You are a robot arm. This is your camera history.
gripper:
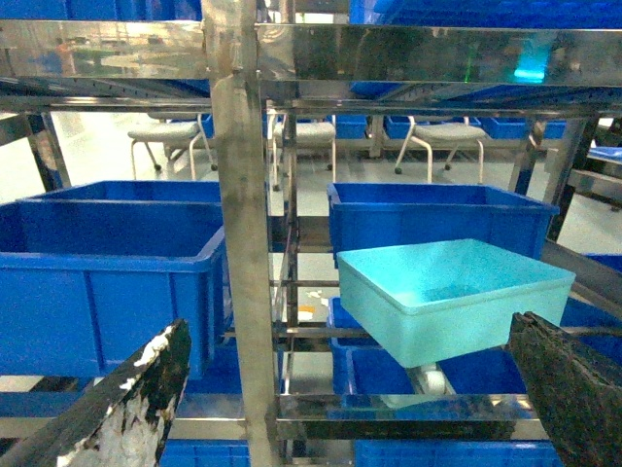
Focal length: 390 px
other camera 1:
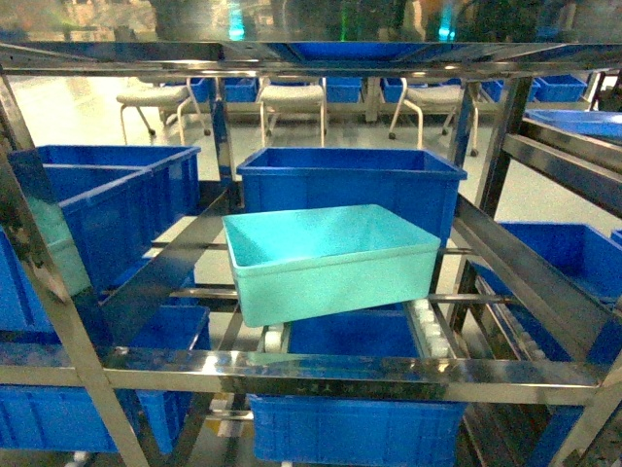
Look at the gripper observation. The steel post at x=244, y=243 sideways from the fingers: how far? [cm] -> left by 7cm
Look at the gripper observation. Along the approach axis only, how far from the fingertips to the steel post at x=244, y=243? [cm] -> 23cm
